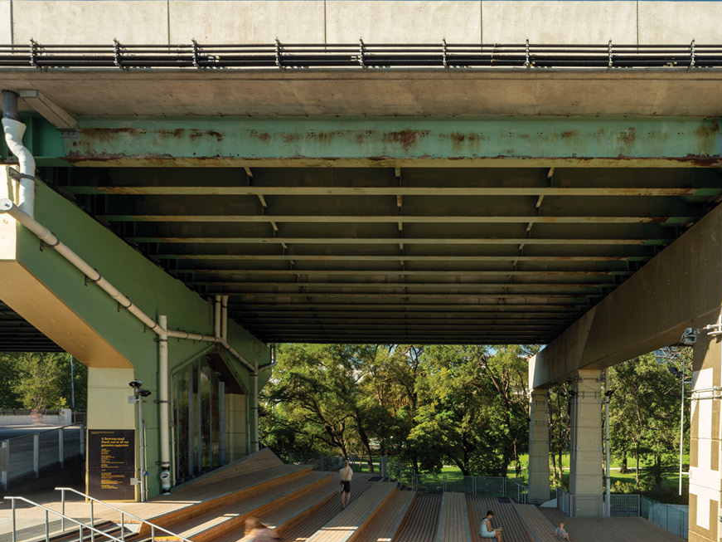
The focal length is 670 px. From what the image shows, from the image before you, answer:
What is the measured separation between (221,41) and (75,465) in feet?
56.4

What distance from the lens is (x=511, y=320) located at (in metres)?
25.4

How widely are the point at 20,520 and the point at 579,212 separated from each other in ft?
38.9

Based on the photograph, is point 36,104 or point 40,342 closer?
point 36,104

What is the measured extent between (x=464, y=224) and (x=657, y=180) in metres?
4.30

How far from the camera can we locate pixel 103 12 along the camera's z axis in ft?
31.2

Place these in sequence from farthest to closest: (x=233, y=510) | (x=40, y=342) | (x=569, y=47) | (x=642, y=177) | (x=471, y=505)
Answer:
(x=40, y=342) → (x=471, y=505) → (x=233, y=510) → (x=642, y=177) → (x=569, y=47)

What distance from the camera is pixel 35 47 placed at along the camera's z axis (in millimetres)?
9396

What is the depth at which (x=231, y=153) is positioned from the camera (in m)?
11.0

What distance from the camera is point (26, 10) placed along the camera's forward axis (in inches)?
377

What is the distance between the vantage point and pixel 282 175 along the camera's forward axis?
41.3ft

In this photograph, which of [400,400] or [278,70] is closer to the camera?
[278,70]

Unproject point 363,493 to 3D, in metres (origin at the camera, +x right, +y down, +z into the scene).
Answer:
(0.09, 7.17, 21.57)

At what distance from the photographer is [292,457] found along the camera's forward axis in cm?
4441

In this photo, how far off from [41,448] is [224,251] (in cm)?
834

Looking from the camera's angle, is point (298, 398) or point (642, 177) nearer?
point (642, 177)

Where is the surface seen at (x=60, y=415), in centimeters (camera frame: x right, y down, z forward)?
(-2038, 981, 4630)

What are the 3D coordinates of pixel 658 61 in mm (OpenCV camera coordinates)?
(4176, -2944, 9137)

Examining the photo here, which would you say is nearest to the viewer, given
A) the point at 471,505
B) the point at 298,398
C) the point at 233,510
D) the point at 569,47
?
the point at 569,47

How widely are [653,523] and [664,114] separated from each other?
16.8 meters

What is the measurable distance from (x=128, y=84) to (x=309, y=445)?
37.3 metres

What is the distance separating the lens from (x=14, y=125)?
10169mm

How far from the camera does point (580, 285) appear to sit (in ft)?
61.9
